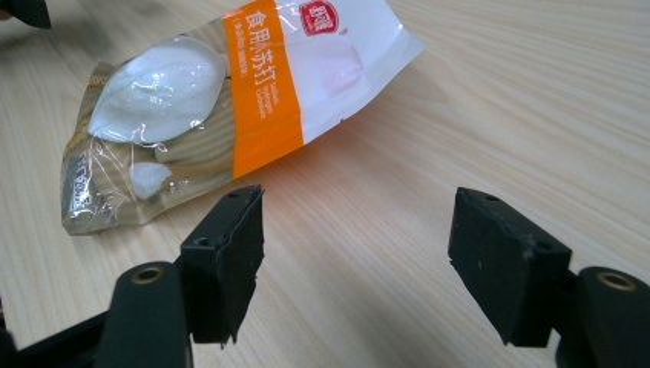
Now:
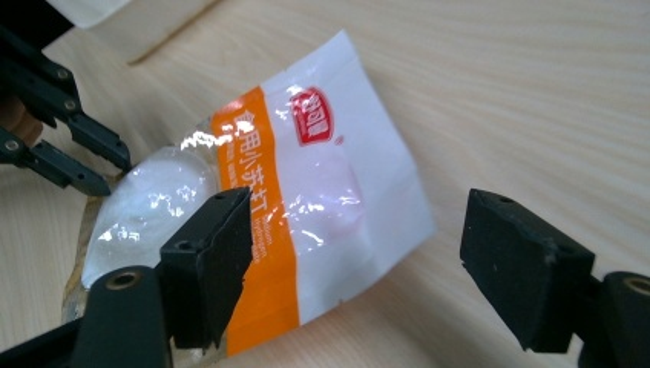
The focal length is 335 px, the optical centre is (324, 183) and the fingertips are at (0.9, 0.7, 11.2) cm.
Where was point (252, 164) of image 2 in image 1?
[262, 49]
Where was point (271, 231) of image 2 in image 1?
[278, 94]
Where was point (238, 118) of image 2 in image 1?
[250, 17]
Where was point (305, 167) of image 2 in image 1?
[312, 50]
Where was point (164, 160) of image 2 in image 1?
[174, 47]
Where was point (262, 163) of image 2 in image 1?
[272, 48]
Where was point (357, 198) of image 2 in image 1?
[358, 65]
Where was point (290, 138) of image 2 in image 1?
[298, 31]
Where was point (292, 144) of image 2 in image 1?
[299, 35]
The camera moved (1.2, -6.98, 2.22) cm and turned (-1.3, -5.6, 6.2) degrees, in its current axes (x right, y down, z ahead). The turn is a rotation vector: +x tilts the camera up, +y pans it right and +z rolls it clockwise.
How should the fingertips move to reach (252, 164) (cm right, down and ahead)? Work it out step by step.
Same point in image 1: (262, 49)
Lens distortion: small
Corrected for the turn = (262, 49) rotated by (1.3, 5.6, -6.2) degrees = (281, 48)
Shift in y = 48 - 164 = -116 px
Pixels from centre = 48 - 183 = -135 px
Depth = (focal length × move down - pixels from centre × move ahead) / shift = (335 × (-6.98) - (-135) × 2.22) / (-116) = (-2338.3 - (-299.7)) / (-116) = -2038.6 / (-116) = 17.6 cm
Right of the camera = (x - centre x) × depth / focal length = (252 - 324) × 17.6 / 335 = -3.8 cm
Down from the camera = (y - centre y) × depth / focal length = (164 - 183) × 17.6 / 335 = -1.0 cm
Offset = (right, down, depth) - fingertips = (-3.8, -1.0, 17.6) - (0.9, 0.7, 11.2) = (-4.7, -1.7, 6.4) cm
Between the fingers? no
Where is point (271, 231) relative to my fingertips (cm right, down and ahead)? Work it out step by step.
Same point in image 1: (278, 94)
Lens distortion: small
Corrected for the turn = (278, 94) rotated by (1.3, 5.6, -6.2) degrees = (301, 90)
Shift in y = 90 - 231 = -141 px
Pixels from centre = 90 - 183 = -93 px
Depth = (focal length × move down - pixels from centre × move ahead) / shift = (335 × (-6.98) - (-93) × 2.22) / (-141) = (-2338.3 - (-206.46)) / (-141) = -2131.84 / (-141) = 15.1 cm
Right of the camera = (x - centre x) × depth / focal length = (271 - 324) × 15.1 / 335 = -2.4 cm
Down from the camera = (y - centre y) × depth / focal length = (231 - 183) × 15.1 / 335 = 2.2 cm
Offset = (right, down, depth) - fingertips = (-2.4, 2.2, 15.1) - (0.9, 0.7, 11.2) = (-3.3, 1.5, 3.9) cm
Between the fingers? no
